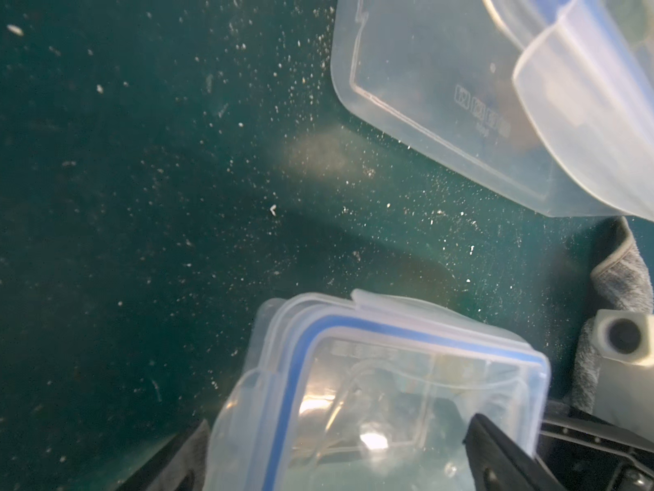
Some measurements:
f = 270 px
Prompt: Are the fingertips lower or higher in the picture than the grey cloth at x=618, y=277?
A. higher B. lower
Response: B.

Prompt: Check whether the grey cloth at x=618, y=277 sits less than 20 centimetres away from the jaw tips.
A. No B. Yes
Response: A.

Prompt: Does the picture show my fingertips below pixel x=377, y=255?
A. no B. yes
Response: B.

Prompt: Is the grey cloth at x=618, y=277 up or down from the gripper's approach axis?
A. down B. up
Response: A.

